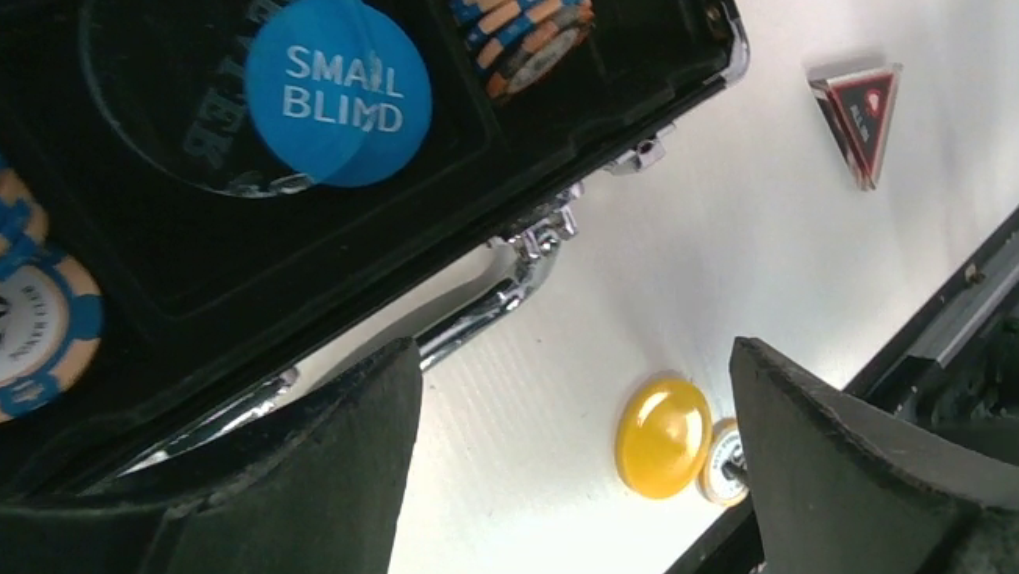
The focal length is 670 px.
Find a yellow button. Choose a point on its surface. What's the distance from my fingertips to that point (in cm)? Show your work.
Where the fingertips would meet: at (576, 351), depth ≈ 14.9 cm
Yellow button: at (665, 429), depth ≈ 27.6 cm
Forward = object depth − fingertip depth = 27.6 − 14.9 = 12.7 cm
Right of the fingertips ≈ 3.5 cm
Down from the fingertips ≈ 4.7 cm
Total distance = √(forward² + right² + down²) = √(12.7² + 3.5² + 4.7²) = 14.0 cm
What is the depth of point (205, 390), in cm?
14.4
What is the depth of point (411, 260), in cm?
16.9
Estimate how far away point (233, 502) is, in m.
0.068
